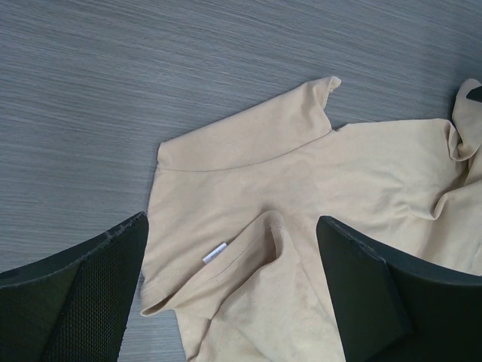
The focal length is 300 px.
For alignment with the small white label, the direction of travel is left.
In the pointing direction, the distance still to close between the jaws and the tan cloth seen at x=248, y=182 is 5.4 inches.
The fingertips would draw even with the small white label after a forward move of 2.7 inches.
